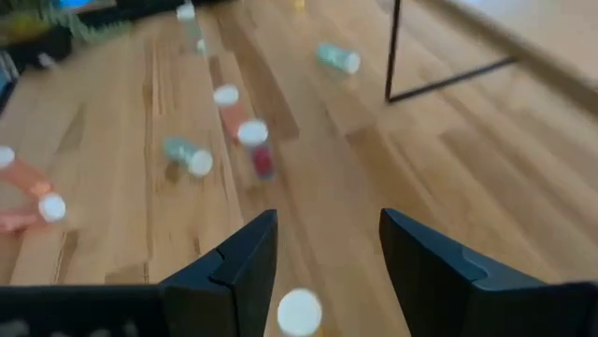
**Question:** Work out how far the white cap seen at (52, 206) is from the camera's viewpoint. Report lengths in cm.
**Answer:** 31.1

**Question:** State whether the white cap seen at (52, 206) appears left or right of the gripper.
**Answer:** left

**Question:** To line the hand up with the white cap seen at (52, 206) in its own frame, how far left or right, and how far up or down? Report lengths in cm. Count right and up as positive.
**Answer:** (-27.3, -9.0)

